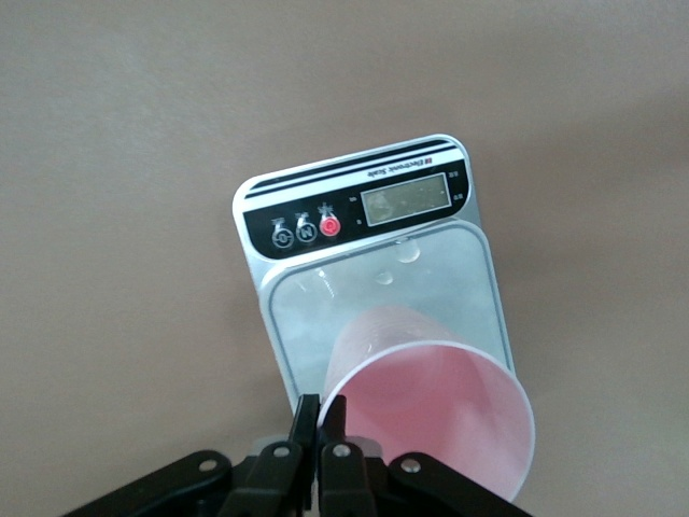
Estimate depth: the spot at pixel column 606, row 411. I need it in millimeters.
The spot at pixel column 606, row 411 sits about 328 mm away.

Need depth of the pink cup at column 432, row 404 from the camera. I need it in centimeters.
Approximately 22.3 cm.

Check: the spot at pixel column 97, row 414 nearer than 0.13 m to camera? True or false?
false

